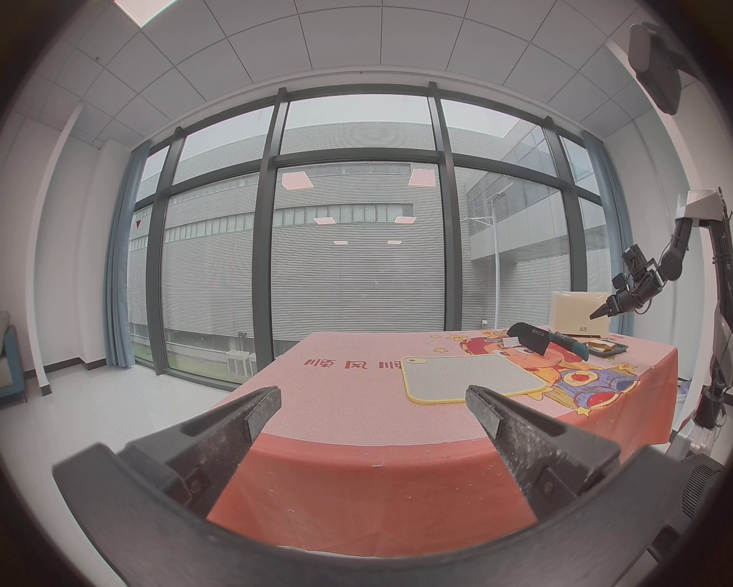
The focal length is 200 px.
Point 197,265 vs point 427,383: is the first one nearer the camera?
no
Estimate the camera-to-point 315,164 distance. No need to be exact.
1.5 meters
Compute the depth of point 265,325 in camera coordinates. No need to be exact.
1.5 meters
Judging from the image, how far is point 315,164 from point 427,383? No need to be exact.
1.8 meters
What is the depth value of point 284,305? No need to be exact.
1.6 meters
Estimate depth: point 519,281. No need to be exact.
1.5 meters
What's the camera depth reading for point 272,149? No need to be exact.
1.4 meters
